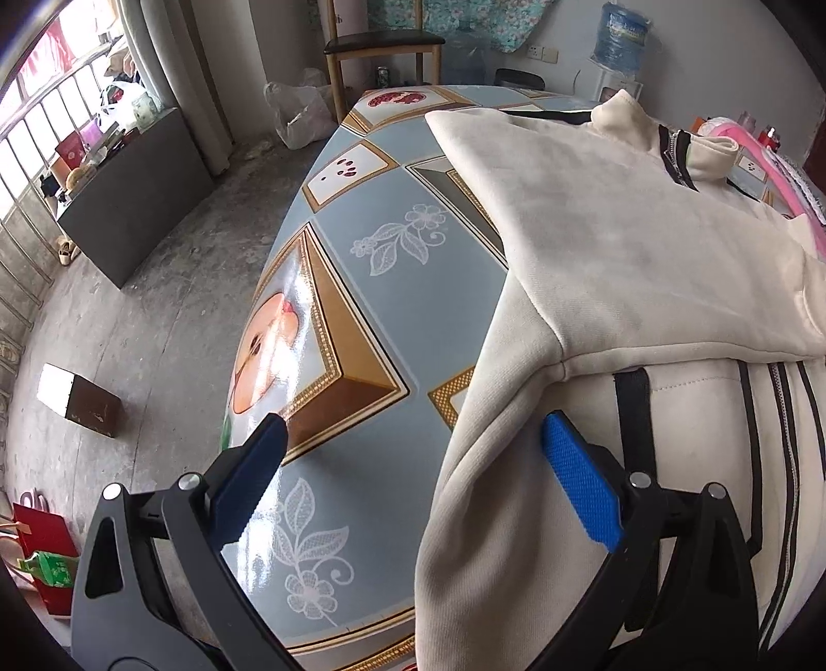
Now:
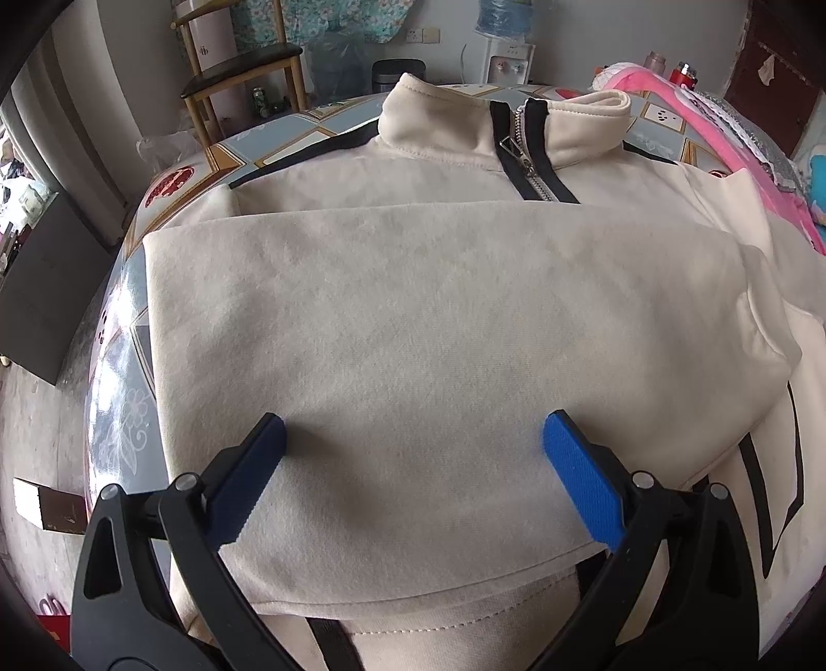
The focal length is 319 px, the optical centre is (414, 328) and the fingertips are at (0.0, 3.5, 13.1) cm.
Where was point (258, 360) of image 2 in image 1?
[568, 205]
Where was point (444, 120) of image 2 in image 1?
[637, 126]
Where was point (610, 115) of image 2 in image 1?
[726, 153]
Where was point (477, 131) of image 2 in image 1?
[651, 140]
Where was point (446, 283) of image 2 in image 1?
[655, 209]
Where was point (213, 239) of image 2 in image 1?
[513, 133]
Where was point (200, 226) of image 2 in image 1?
[497, 122]
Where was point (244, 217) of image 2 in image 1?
[531, 131]
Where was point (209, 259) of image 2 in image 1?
[511, 142]
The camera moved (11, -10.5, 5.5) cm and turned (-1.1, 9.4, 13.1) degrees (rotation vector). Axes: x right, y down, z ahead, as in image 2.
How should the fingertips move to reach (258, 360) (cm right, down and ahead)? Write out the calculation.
Match in image 1: (568, 205)
Lens distortion: too large to triangulate
Depth by eye ≈ 12.1 cm
Right of the camera ≈ -6.5 cm
Down from the camera ≈ 1.3 cm
Offset = (right, down, depth) - fingertips = (-6.5, 1.3, 12.1) - (0.0, 3.5, 13.1) = (-6.5, -2.2, -1.0) cm
Is that point where the fingertips would close? no
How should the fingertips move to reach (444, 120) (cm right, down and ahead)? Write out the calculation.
Match in image 1: (637, 126)
Lens distortion: too large to triangulate
Depth by eye ≈ 17.2 cm
Right of the camera ≈ 1.9 cm
Down from the camera ≈ -13.4 cm
Offset = (right, down, depth) - fingertips = (1.9, -13.4, 17.2) - (0.0, 3.5, 13.1) = (1.9, -16.9, 4.1) cm
Is that point where the fingertips would close? no
